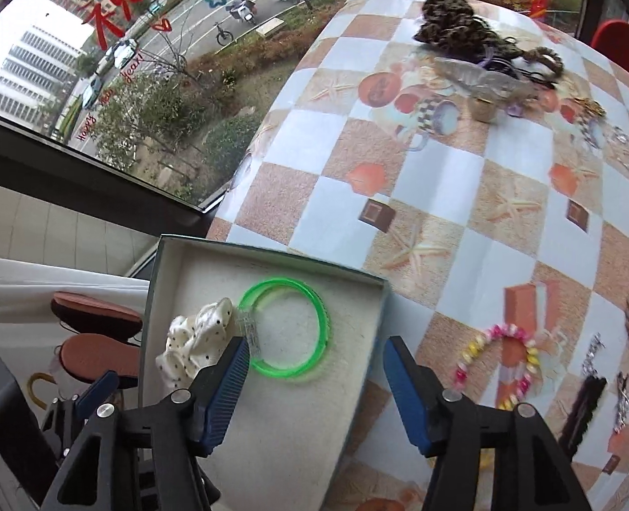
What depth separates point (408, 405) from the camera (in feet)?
0.256

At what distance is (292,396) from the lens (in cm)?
19.6

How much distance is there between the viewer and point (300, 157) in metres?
0.240

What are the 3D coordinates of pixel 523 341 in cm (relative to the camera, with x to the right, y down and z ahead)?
(15.0, 5.9, 14.7)

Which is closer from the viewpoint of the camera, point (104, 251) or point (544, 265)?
point (544, 265)

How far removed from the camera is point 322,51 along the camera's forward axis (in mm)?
264

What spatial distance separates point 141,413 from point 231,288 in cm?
17.4

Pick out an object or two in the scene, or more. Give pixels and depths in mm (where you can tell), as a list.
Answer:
- pink-and-yellow bead bracelet (500, 361)
- green bangle (291, 326)
- checkered tablecloth (447, 184): 191 mm
- cream polka-dot scrunchie (194, 339): 172 mm
- leopard-print scrunchie (447, 24)
- white-lined box (278, 437): 192 mm

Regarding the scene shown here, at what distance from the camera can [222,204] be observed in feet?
0.871

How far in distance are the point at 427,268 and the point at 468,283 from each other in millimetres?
33

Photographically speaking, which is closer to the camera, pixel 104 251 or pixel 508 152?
pixel 508 152

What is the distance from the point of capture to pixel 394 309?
188 millimetres

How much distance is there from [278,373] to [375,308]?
0.294 feet

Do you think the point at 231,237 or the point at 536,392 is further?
the point at 231,237

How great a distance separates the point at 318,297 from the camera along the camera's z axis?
0.196 metres

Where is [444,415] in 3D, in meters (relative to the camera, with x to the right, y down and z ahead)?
(0.039, 0.048, 0.065)

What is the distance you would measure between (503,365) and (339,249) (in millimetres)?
155

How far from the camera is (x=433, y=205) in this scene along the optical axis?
19.3 cm
